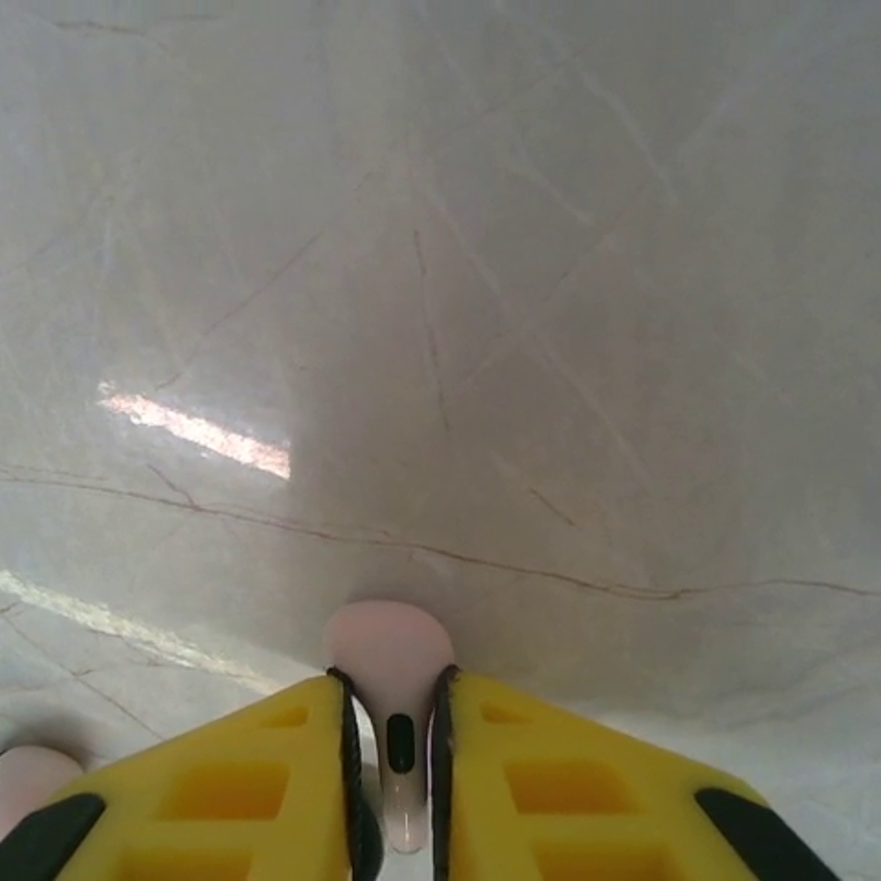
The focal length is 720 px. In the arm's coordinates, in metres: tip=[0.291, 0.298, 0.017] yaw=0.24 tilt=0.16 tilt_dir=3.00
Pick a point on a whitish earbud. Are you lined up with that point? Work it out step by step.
Whitish earbud: pixel (390, 643)
Where the gripper would land: (395, 715)
Error right in the picture ≈ -0.001 m
Error up in the picture ≈ 0.009 m
Picture right, in the arm's axes = (cos(yaw), sin(yaw)) = (cos(0.24), sin(0.24)) = (0.971, 0.238)
Picture up, in the arm's axes = (-sin(yaw), cos(yaw)) = (-0.238, 0.971)
Move = error right × picture right + error up × picture up = -0.001 × (0.971, 0.238) + 0.009 × (-0.238, 0.971) = (-0.003, 0.009) m
Goal = tip + move = (0.291, 0.298) + (-0.003, 0.009) = (0.288, 0.307) m
Distance to move = √((-0.003)² + 0.009²) = 0.009 m
Lined up (within 0.02 m)? 0.009 < 0.02, so yes
